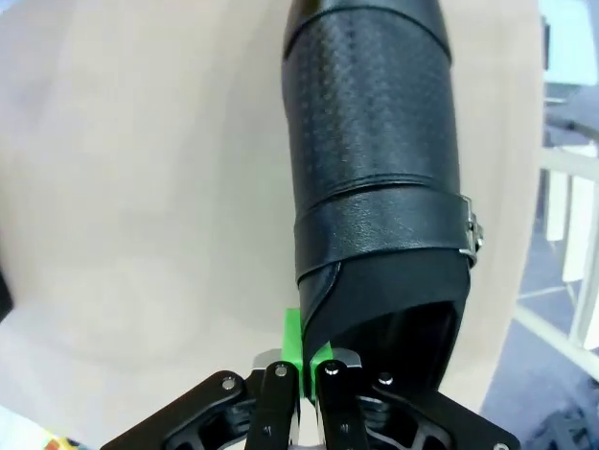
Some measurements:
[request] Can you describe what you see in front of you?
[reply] My black gripper with green fingertips is at the edge of a black, leather-like item that looks like the upper part of a boot, with a textured surface and a buckled strap. It lies on a pale beige surface with a curved edge. Beyond that edge on the right, I can see a bluish-grey floor and some white furniture or frames.
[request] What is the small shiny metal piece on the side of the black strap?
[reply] A buckle
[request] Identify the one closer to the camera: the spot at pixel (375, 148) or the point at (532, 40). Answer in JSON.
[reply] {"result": "spot at pixel (375, 148)"}
